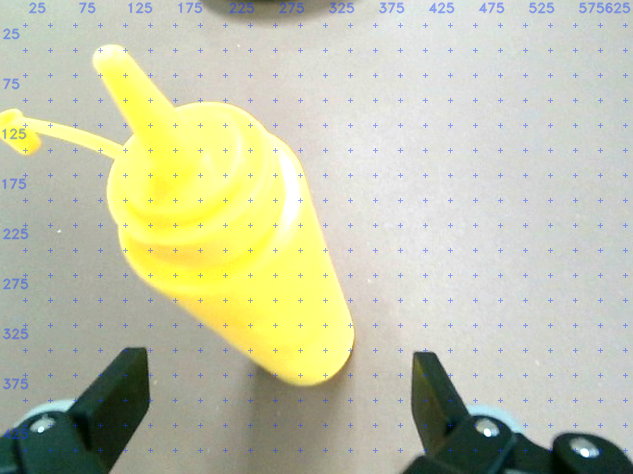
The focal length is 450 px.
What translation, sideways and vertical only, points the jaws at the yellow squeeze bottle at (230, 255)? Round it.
Left 0 inches, up 2 inches
